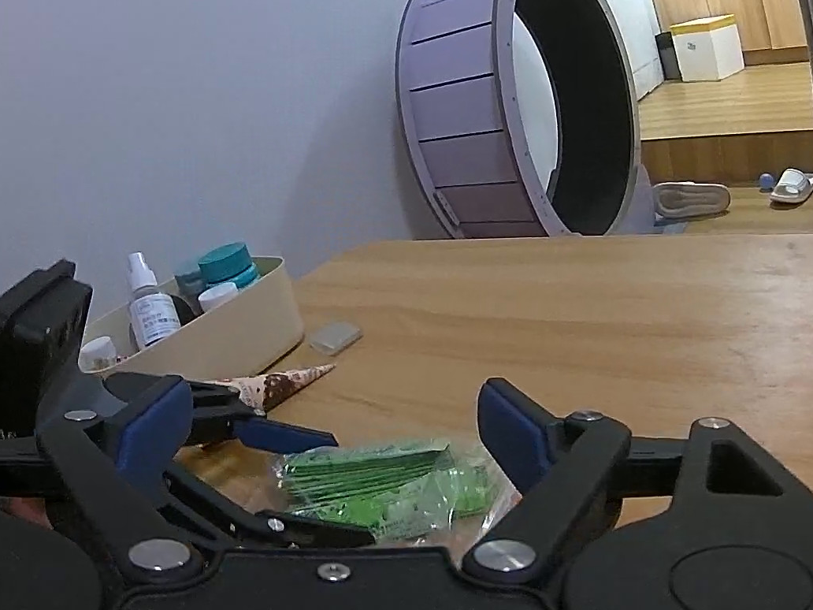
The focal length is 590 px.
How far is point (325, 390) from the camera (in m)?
0.41
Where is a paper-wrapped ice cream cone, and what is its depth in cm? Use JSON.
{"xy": [262, 392], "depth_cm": 39.6}
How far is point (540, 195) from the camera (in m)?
1.18
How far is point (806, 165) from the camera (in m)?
1.50
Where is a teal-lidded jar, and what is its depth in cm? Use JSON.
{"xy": [228, 261], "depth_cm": 47.9}
